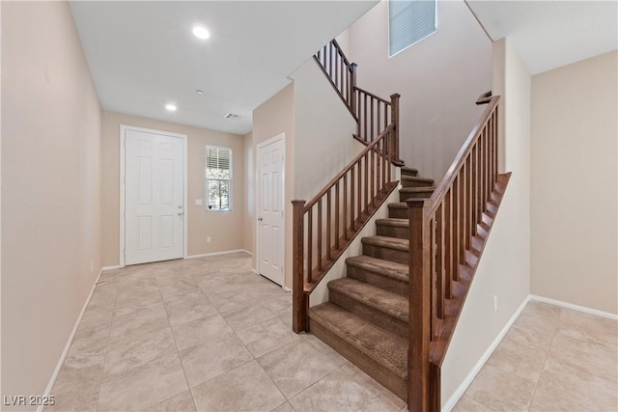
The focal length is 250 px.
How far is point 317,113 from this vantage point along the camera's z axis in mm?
3359

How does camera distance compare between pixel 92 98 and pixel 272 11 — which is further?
pixel 92 98

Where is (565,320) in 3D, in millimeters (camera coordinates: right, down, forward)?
(2504, 1122, 2469)

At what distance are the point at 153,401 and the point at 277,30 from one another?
2.99 metres

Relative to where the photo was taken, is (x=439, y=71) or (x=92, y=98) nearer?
(x=92, y=98)

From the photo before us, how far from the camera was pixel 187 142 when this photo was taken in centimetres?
502

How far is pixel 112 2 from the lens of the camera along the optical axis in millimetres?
2025

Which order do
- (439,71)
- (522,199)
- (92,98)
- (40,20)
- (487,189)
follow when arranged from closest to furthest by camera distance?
(40,20) < (487,189) < (522,199) < (92,98) < (439,71)

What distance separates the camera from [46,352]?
1.54 m

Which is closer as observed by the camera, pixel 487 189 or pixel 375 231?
pixel 487 189

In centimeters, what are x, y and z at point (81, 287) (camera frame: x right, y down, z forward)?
(-230, 82, 256)

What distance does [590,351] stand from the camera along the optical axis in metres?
1.96

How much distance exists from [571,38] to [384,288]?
2.78 metres

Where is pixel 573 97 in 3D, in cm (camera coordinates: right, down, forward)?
(281, -115, 269)

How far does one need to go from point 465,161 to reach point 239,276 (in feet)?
11.0

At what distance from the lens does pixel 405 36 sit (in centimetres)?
446

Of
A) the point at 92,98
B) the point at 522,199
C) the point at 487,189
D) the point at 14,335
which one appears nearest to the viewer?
the point at 14,335

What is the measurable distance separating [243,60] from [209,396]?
3099mm

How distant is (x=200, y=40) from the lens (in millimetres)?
2500

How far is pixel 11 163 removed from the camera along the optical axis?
116cm

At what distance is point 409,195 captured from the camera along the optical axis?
3244mm

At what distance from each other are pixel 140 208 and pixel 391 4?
19.3 ft

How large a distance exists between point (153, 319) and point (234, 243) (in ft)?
10.5
